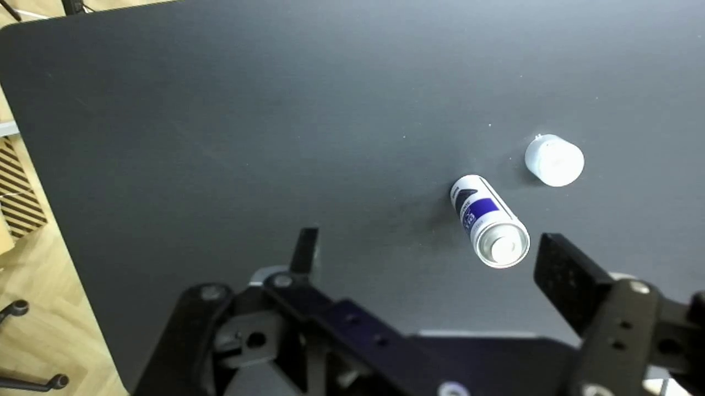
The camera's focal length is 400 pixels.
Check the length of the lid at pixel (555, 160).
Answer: approx. 8.5 centimetres
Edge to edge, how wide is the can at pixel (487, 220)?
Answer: approx. 5.6 centimetres
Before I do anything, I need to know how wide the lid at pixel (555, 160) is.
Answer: approx. 6.0 centimetres
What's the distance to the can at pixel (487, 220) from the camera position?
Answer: approx. 47.1 centimetres
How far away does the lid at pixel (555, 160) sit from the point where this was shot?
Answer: approx. 52.0 centimetres
